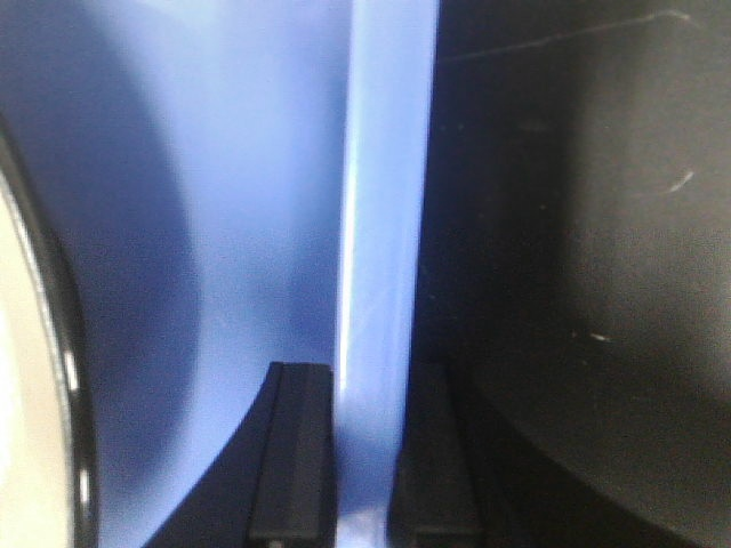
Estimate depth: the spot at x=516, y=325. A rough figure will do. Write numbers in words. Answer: thirteen centimetres
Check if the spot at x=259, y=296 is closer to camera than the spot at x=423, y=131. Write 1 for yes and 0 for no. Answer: 0
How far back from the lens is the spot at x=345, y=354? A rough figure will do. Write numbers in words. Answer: nine centimetres
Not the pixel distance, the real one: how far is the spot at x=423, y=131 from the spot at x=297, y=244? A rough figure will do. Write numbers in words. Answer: five centimetres
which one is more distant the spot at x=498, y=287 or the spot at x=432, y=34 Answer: the spot at x=498, y=287
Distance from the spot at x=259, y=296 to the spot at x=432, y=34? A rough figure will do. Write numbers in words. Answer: seven centimetres
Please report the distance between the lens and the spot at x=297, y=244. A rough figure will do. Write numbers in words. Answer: thirteen centimetres
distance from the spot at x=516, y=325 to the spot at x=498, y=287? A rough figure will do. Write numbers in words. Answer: one centimetre
